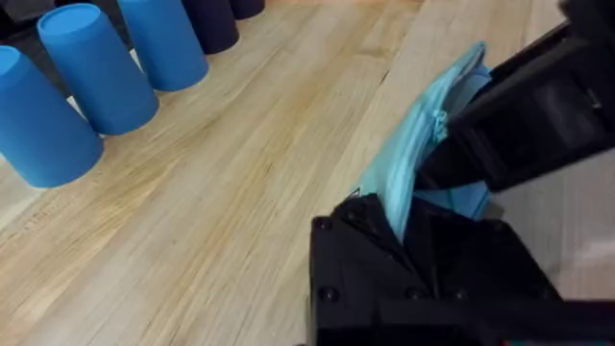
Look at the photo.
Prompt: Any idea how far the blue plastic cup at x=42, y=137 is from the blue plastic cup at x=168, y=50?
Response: Somewhere around 14.7 cm.

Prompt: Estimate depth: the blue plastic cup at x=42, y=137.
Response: It's 28.9 cm away.

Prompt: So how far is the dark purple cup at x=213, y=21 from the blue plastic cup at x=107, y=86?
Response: The distance is about 15.5 cm.

